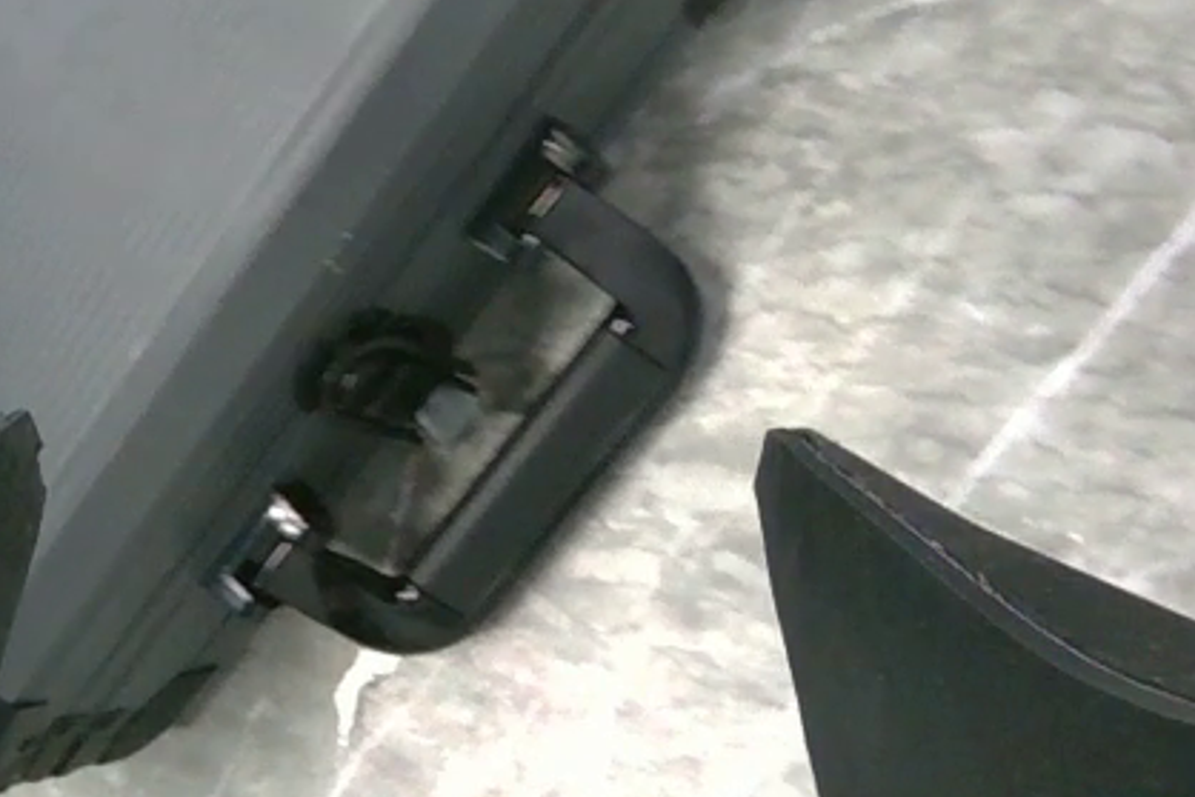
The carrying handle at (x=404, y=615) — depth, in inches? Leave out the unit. 13
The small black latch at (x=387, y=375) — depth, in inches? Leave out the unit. 12
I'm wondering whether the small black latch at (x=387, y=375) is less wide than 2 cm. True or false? False.
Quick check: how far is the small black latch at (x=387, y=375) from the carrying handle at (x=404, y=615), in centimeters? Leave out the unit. 7
